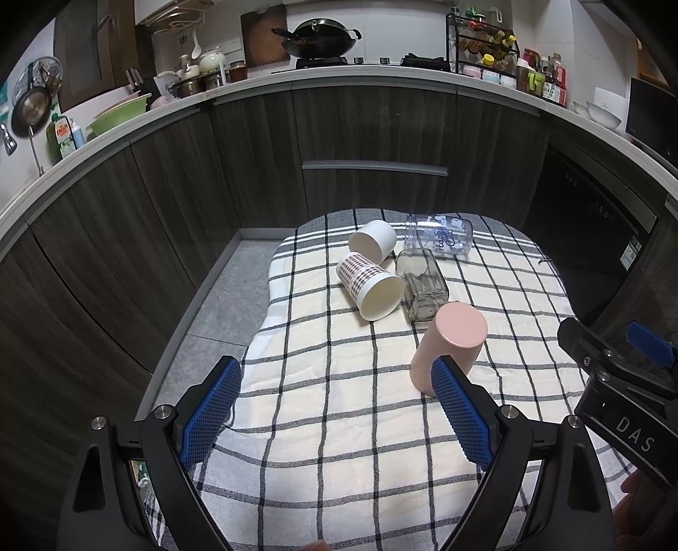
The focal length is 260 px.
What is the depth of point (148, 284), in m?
0.706
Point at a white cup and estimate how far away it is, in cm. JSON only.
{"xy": [373, 241], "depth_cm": 40.9}
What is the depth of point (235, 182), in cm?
108.5
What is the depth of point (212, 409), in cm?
7.7
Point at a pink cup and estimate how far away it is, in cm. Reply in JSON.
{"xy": [450, 344], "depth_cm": 22.4}
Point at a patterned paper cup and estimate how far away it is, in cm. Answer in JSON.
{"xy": [370, 288], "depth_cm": 32.9}
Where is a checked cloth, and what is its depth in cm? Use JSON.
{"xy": [340, 381], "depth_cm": 31.1}
